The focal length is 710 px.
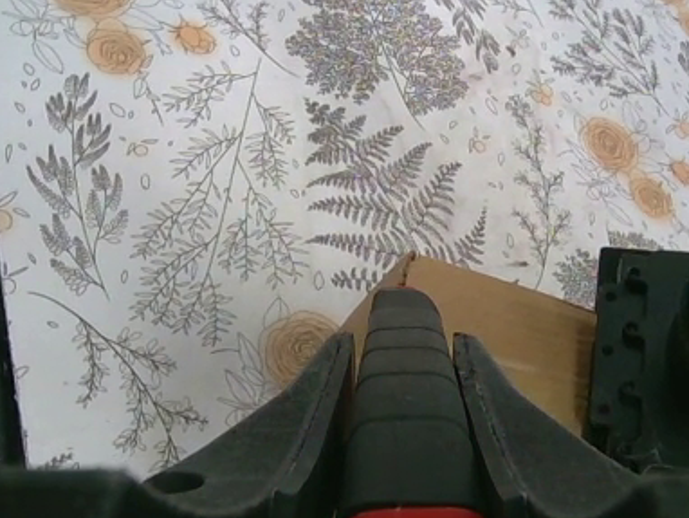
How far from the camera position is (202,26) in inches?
14.75

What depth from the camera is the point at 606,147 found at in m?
0.422

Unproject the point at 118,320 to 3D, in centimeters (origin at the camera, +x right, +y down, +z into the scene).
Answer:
(-9.2, 2.5, 30.0)

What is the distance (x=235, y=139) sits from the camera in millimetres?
351

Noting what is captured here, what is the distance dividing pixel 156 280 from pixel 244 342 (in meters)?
0.046

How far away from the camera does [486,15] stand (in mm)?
440

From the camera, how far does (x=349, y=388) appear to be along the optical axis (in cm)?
11.8

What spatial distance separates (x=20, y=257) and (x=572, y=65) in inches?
13.25

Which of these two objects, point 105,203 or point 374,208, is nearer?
point 105,203

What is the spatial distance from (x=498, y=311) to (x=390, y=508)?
16.8cm

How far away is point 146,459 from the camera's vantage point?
280 mm

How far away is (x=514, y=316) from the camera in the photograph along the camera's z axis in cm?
24.0

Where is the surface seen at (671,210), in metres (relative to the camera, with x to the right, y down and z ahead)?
(0.200, -0.030, 0.415)

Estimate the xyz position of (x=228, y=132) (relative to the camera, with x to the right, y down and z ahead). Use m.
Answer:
(-0.056, -0.061, 0.352)

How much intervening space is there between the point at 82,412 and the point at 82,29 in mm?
186

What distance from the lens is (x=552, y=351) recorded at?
23.9cm

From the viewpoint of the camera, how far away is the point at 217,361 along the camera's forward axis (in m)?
0.303

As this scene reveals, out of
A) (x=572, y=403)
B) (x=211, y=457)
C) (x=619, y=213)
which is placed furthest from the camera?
(x=619, y=213)

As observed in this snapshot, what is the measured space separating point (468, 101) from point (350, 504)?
35.1 cm

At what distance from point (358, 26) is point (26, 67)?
0.570 ft

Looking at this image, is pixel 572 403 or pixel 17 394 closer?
pixel 572 403

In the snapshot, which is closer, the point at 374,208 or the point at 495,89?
the point at 374,208

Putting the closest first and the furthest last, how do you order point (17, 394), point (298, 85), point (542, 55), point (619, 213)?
point (17, 394)
point (298, 85)
point (619, 213)
point (542, 55)
